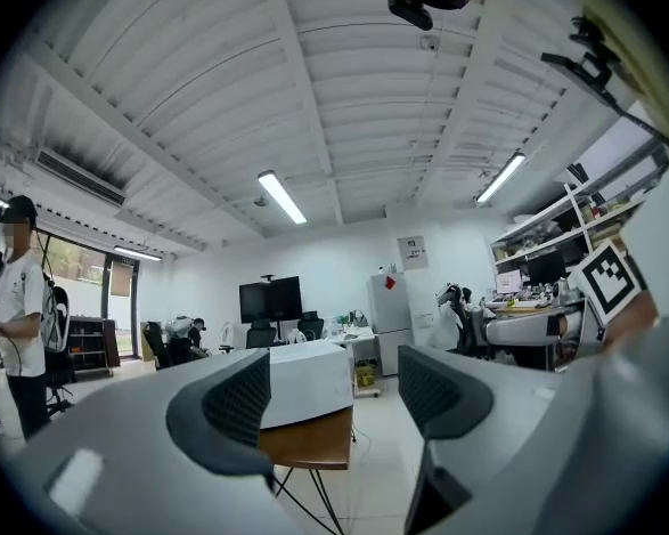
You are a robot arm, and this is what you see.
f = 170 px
Prompt: State how much farther from the camera the spot at pixel <464, 284> is than the spot at pixel <414, 413>. In inches, please.
Response: About 100 inches

Prompt: how far apart the spot at pixel <241, 408> and the spot at pixel <475, 398>
In inches, please.
Response: About 3 inches

Prompt: distance from the spot at pixel <464, 284> to the spot at pixel <432, 358>, in inches?
Response: About 135 inches

Prompt: Is the spot at pixel <475, 398> in front of the spot at pixel <423, 349>, as seen from the camera? Return a boolean.
Response: True

Prompt: Is the camera more than 1 inch away from the spot at pixel <241, 408>? Return a boolean.
Response: True

Prompt: Is it more than 3.3 inches from the camera to the spot at pixel <432, 358>? Return a boolean.
Response: False

